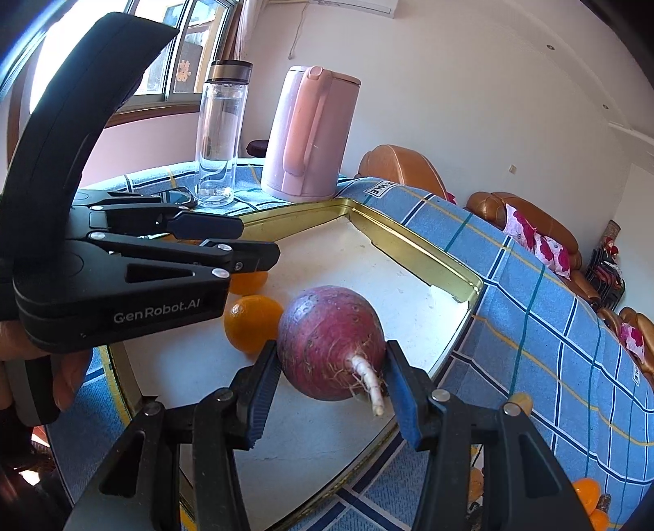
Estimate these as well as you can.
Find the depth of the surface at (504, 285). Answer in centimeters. ~28.9 cm
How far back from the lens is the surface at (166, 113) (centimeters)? ~108.1 cm
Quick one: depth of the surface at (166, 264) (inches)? ~3.0 in
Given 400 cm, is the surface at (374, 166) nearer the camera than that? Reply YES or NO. YES
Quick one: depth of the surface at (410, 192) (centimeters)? ~40.7 cm
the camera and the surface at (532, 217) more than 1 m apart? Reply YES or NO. YES
